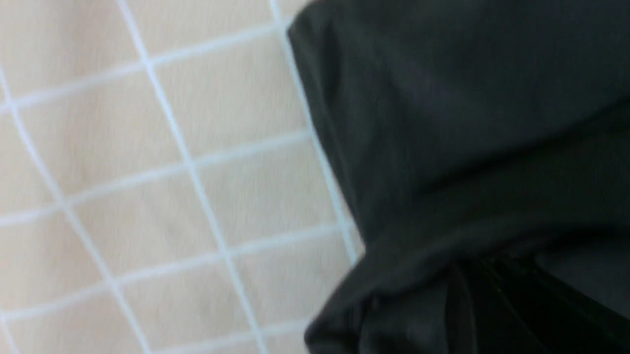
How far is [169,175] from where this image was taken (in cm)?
16.3

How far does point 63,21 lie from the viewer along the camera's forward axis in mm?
145

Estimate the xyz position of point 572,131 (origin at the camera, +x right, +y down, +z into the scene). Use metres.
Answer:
(0.081, -0.016, 0.141)

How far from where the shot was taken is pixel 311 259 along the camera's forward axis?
172mm

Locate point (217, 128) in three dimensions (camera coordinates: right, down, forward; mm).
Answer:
(-35, -19, 157)

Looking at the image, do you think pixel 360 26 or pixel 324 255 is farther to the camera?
pixel 324 255

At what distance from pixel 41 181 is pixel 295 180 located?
9.2cm

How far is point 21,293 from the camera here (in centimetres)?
17.6

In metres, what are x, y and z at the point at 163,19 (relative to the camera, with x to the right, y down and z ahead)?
(-0.051, -0.054, 0.147)

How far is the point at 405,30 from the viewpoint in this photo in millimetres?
130

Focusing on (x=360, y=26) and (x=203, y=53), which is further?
(x=203, y=53)

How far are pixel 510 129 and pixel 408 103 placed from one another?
3.3cm

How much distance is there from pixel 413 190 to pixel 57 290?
0.468ft

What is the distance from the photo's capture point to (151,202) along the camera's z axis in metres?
0.166

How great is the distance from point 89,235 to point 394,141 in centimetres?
11.9

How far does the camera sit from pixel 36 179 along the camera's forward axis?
0.162m

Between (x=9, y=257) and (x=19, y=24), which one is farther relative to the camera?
(x=9, y=257)

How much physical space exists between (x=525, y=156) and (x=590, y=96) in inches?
1.02

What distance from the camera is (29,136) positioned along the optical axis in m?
0.157

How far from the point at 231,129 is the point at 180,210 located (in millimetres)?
37

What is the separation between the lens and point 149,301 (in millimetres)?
178
